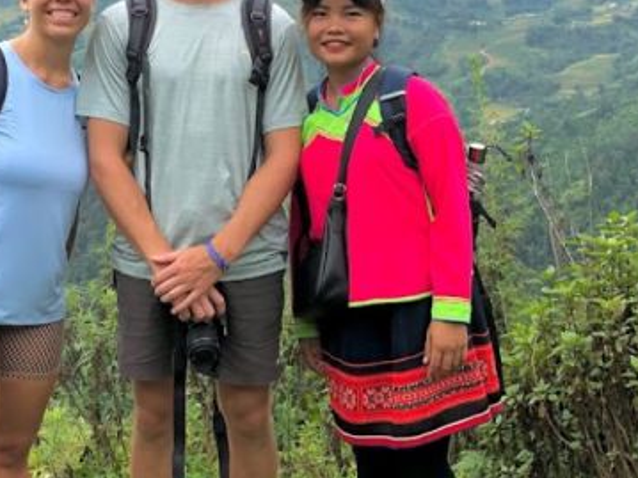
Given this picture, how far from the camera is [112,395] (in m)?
5.94

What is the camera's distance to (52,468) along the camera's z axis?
538 cm

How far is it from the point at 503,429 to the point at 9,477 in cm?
229

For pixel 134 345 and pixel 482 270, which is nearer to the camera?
pixel 134 345

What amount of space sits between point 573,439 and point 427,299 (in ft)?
5.18

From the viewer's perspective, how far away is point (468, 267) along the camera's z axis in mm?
3223

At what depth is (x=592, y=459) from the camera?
14.9 feet

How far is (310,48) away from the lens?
3.37 meters

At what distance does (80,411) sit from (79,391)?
181 mm

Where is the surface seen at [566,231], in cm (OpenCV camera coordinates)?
(118, -3, 518)

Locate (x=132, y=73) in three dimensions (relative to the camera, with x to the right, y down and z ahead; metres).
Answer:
(-0.57, -0.51, 3.15)

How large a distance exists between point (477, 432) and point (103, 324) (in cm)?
257

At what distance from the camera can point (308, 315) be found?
11.1 feet

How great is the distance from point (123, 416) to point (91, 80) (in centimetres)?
319

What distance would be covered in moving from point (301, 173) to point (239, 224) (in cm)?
34

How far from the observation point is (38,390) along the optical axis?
10.5 feet

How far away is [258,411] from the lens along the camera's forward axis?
138 inches

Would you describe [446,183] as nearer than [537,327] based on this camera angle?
Yes

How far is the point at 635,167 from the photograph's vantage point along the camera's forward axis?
211 ft

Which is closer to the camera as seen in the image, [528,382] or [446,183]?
[446,183]

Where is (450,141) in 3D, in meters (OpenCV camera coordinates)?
(0.39, -0.30, 3.23)
